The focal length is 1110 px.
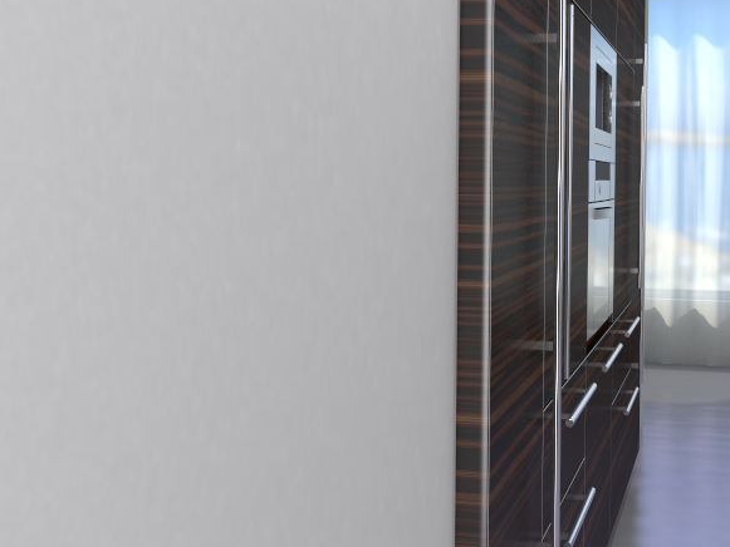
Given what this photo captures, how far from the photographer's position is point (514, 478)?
7.29 ft

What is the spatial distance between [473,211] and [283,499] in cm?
85

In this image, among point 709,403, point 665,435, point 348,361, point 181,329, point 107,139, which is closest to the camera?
point 107,139

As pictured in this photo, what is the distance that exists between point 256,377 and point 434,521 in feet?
2.65

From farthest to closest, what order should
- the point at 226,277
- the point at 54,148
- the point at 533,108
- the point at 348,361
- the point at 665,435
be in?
1. the point at 665,435
2. the point at 533,108
3. the point at 348,361
4. the point at 226,277
5. the point at 54,148

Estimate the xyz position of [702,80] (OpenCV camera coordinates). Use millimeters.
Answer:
(2579, -1470, 8281)

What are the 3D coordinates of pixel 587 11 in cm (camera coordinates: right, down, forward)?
(64, -76, 315)

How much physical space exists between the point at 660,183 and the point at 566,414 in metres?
6.04

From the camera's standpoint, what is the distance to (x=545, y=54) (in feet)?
8.07

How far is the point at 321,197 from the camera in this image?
4.30 feet

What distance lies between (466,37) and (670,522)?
10.7ft

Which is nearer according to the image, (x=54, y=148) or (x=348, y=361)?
(x=54, y=148)

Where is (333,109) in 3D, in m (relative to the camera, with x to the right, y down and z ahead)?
(-0.04, -0.20, 1.34)

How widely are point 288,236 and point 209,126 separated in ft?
0.73

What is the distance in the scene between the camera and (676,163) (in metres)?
8.34

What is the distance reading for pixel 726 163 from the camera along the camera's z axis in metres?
8.24

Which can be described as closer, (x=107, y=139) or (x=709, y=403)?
(x=107, y=139)

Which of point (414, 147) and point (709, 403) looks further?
point (709, 403)

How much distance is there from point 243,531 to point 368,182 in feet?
1.71

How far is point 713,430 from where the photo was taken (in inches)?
248

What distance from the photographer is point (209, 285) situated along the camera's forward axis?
41.1 inches

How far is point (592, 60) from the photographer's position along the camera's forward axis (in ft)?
10.8

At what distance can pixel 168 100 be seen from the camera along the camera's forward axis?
37.7 inches
